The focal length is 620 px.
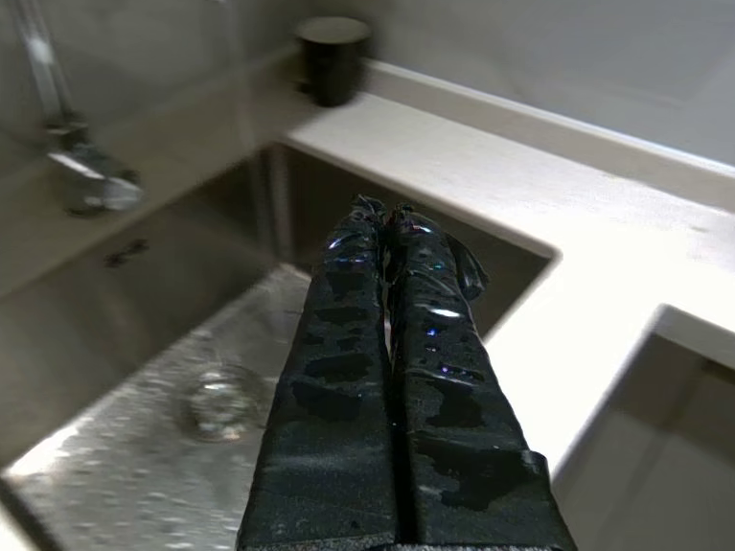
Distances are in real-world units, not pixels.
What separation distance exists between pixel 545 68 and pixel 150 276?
0.50 metres

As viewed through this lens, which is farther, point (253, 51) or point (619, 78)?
point (253, 51)

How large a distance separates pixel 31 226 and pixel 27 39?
0.626 feet

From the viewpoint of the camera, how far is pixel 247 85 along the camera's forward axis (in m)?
0.84

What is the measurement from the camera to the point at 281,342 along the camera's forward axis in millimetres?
788

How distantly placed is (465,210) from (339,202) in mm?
162

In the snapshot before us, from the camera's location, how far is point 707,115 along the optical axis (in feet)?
2.13

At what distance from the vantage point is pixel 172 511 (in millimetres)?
605

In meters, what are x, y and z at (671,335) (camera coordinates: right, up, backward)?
(0.277, -0.055, -0.587)

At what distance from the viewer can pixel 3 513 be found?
0.40m

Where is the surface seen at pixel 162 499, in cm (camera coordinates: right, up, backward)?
(-20.5, -22.6, -61.4)

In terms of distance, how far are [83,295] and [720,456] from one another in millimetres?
648

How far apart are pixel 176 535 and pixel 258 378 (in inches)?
8.18

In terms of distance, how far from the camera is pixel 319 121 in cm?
82.9

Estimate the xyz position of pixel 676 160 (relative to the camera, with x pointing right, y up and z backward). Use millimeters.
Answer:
(329, 123, -687)

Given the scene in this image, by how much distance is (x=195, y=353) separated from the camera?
758 mm

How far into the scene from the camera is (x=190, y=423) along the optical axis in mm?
687

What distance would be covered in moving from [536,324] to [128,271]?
41.8 centimetres

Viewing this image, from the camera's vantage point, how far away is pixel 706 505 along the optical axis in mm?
665

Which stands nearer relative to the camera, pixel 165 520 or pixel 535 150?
pixel 165 520

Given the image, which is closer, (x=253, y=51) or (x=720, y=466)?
(x=720, y=466)
